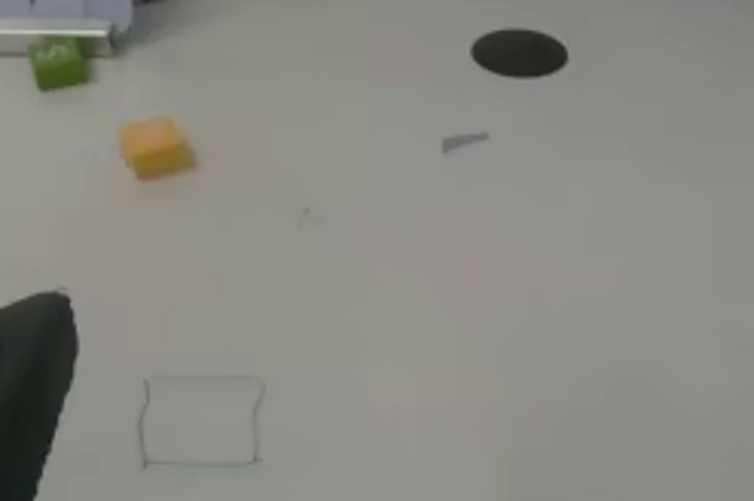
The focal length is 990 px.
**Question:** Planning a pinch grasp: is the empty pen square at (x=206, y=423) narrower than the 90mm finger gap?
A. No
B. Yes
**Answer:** B.

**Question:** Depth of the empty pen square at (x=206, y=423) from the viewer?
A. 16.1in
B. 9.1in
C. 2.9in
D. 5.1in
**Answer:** A.

